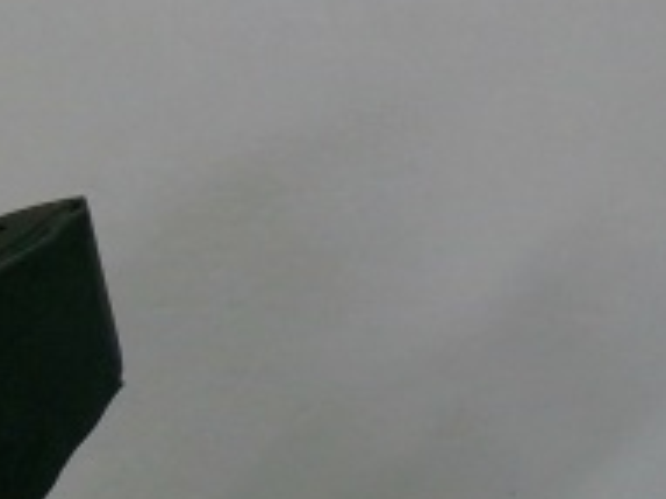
### What is the distance between point (x=1, y=287) and point (x=528, y=183), measured point to point in centimeters? Leave out the unit.
14.3

### From this vantage point, how far off is point (x=1, y=287) in centimeters? Leave out the unit.
7.6

### How far does point (x=294, y=336) sit from point (x=165, y=329) in centimeters? Leave out the unit.
3.0

### What is the distance between the camera and point (x=524, y=148) in centimeters? Leave out the unit.
19.7

### Point (x=528, y=183): less than 30 cm from camera?
yes

### Does point (x=611, y=437) or point (x=165, y=329) sit farther from the camera?
point (x=165, y=329)

### What's the distance to point (x=294, y=336) from the camera position in centimeters? Leave out the unit.
17.8

### Compute the norm of the vector from point (x=524, y=148) to point (x=319, y=273). Answer in centimeters. Leave out the unit.
6.4

